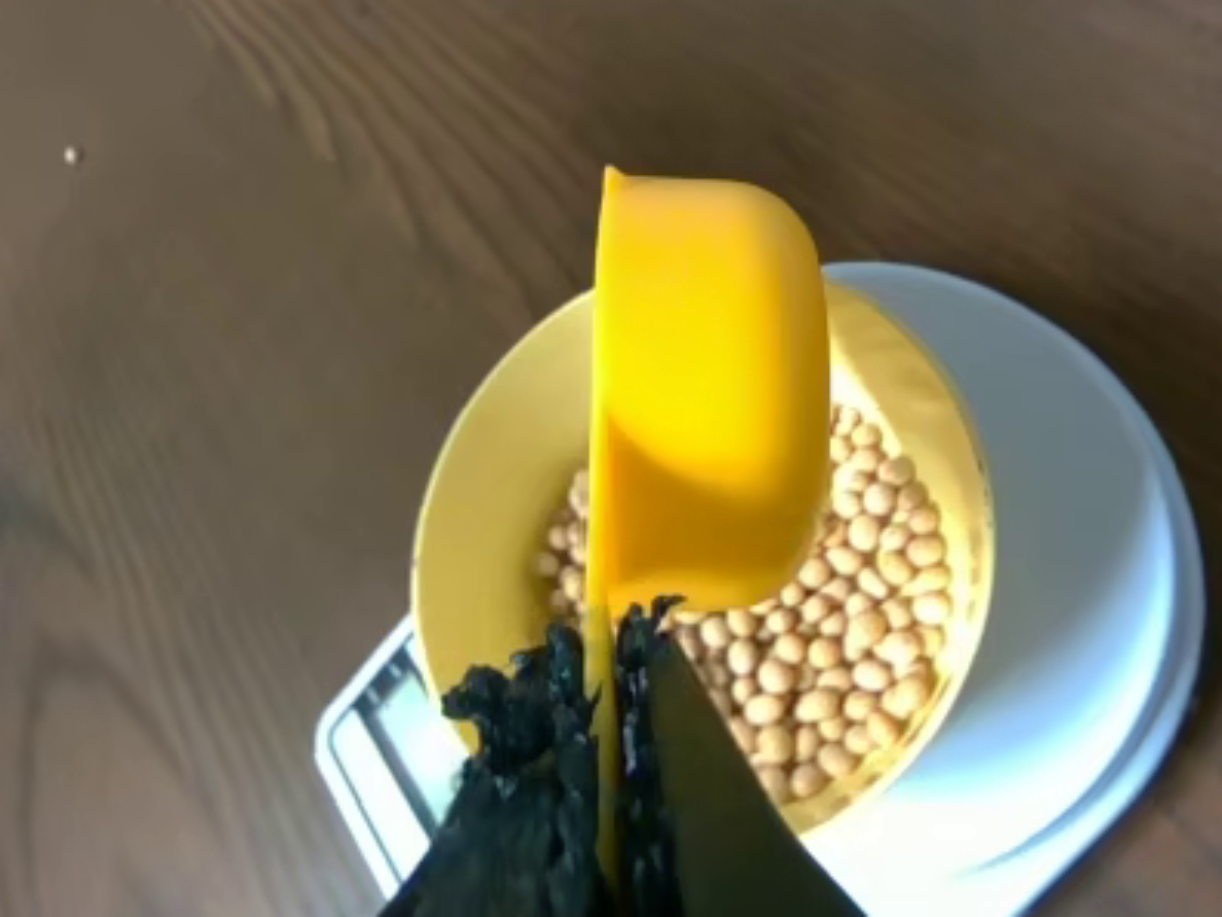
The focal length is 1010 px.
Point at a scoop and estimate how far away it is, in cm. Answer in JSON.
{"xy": [698, 418], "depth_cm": 12.9}
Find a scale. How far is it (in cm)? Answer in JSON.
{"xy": [1127, 680], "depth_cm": 18.8}
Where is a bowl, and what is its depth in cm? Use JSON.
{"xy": [492, 483], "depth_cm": 23.4}
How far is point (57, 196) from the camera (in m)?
0.52
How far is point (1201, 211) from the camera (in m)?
0.25
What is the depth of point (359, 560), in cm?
33.2
